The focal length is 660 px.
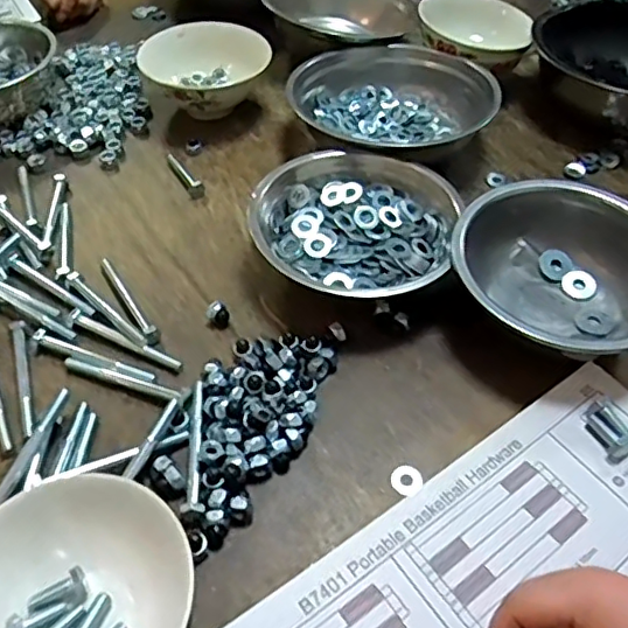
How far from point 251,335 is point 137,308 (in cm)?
9.9

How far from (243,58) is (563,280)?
1.427 ft

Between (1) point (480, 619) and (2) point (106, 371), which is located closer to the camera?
(1) point (480, 619)

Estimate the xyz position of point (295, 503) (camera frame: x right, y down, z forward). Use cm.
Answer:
(-1.2, 12.6, 45.2)

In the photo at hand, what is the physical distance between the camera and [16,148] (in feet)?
2.290

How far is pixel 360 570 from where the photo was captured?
0.414m

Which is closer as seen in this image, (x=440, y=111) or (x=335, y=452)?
(x=335, y=452)

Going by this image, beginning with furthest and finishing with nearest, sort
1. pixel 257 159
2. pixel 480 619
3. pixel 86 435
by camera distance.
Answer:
1. pixel 257 159
2. pixel 86 435
3. pixel 480 619

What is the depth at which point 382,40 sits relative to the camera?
0.768 m

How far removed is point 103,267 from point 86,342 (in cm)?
8.1

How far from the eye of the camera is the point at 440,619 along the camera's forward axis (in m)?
0.399

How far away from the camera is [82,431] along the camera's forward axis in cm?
47.4

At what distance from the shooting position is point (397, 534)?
16.94 inches

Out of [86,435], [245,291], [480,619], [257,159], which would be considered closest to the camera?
[480,619]

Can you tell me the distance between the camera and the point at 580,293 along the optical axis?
1.902ft

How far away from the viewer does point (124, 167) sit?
68.8cm

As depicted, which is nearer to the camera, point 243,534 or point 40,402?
point 243,534

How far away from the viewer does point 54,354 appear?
523mm

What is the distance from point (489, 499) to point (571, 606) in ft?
0.340

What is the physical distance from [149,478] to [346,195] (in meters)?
0.301

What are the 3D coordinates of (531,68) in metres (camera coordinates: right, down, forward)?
(0.279, -0.316, 0.822)

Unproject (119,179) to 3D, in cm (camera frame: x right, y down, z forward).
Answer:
(-20.3, -14.2, 67.3)

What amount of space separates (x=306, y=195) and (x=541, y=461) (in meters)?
0.301
